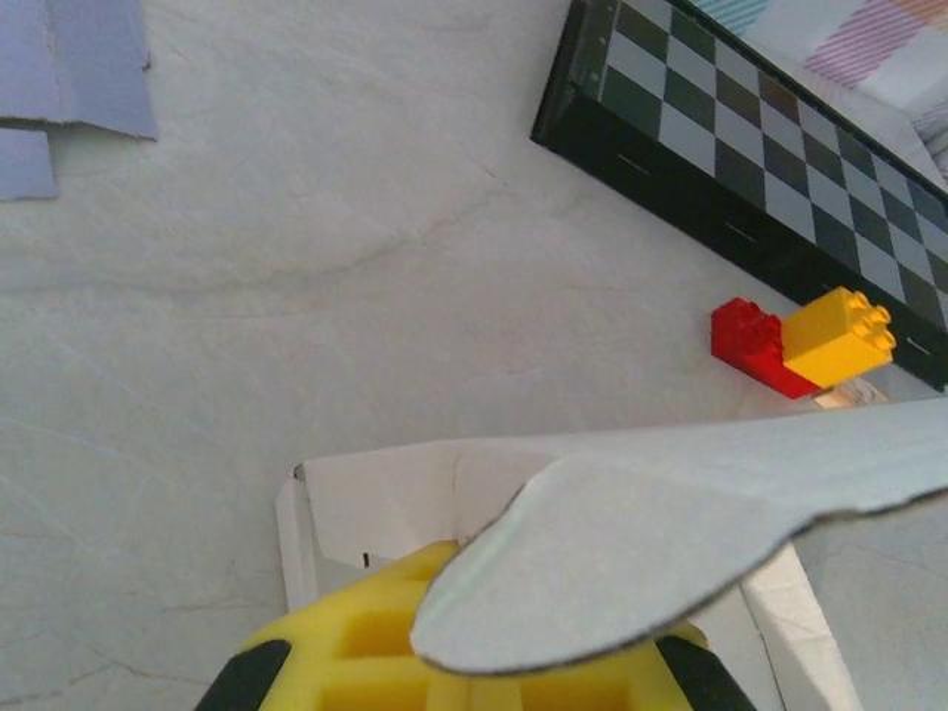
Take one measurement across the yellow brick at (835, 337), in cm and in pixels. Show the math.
Physical span ≈ 4.5 cm
Edges: (819, 297), (852, 377)
Span in pixels = √((852 - 819)² + (377 - 297)²) = 87 px
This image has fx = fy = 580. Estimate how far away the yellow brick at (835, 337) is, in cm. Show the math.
Distance from the camera = focal length · physical span / span in pixels = 580 · 4.5 / 87 = 30.0 cm
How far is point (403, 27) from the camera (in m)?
0.329
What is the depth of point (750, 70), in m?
0.414
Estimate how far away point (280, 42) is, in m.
0.281
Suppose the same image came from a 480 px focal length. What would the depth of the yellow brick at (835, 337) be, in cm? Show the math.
Distance from the camera = focal length · physical span / span in pixels = 480 · 4.5 / 87 = 24.8 cm
